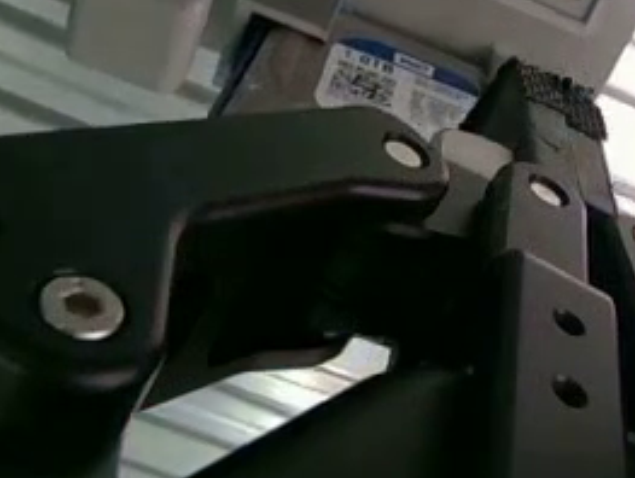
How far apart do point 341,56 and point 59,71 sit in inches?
5.55

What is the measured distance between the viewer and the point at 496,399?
0.082 meters

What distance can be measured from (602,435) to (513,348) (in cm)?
1.1

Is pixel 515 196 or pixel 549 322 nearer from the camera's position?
pixel 549 322

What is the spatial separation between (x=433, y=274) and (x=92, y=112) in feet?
1.094

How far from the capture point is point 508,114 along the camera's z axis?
0.156 metres

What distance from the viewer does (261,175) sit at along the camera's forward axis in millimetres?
102

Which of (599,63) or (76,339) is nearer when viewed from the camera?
(76,339)

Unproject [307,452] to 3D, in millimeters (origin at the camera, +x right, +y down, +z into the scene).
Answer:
(-1, 17, 80)

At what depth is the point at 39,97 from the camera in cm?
42.5

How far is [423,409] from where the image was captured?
8.9cm

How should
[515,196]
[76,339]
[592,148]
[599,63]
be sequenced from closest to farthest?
[76,339]
[515,196]
[592,148]
[599,63]

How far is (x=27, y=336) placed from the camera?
74 mm

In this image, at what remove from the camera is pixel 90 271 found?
82 mm

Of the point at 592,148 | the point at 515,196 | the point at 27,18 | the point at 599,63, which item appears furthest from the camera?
the point at 27,18

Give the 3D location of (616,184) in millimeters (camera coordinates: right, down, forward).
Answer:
(128, -23, 398)

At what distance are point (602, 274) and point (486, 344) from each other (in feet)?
0.128

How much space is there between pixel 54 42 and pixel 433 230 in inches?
12.88

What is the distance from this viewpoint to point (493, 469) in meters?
0.074

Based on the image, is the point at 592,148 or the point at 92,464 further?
the point at 592,148

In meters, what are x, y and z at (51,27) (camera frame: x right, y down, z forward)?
(-0.106, -0.086, 0.404)

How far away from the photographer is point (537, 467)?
75mm
